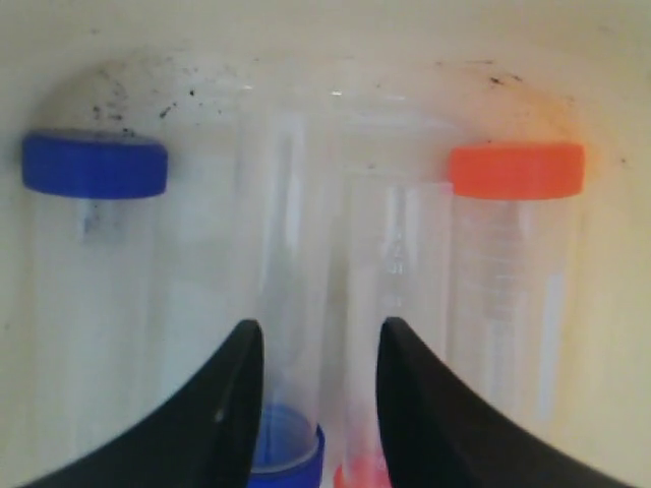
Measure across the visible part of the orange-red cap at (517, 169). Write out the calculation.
Physical span ≈ 1.5 cm
Endpoints: (517, 143), (517, 199)
Span in the image = 199 − 143 = 56 px
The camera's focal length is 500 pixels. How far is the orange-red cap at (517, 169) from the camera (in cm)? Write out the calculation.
Distance = focal length × physical span ÷ span in the image = 500 × 1.5 ÷ 56 = 13.4 cm
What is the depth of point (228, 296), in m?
0.149
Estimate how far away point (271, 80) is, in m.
0.141
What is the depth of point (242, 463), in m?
0.090
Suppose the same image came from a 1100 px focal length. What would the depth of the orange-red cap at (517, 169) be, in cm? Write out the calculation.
Distance = focal length × physical span ÷ span in the image = 1100 × 1.5 ÷ 56 = 29.5 cm
